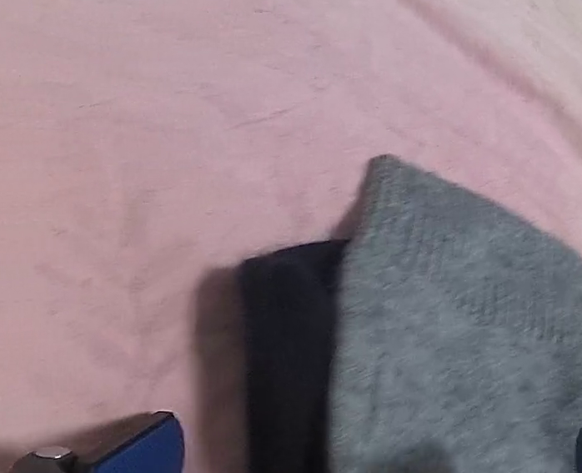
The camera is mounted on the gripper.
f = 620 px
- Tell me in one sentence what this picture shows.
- A grey knitted fabric item and a dark fabric item lie on a pink cloth surface, with part of a blue and black object at the bottom left.
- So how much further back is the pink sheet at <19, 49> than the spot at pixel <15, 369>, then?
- 1.9 inches
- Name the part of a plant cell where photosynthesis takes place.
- The chloroplast
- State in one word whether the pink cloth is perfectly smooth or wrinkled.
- Wrinkled
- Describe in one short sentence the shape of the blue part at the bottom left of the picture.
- It is a flat, elongated piece with a rounded end.
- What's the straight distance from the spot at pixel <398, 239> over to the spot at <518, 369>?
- 2.4 inches
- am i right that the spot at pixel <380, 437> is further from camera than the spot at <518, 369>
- Nope
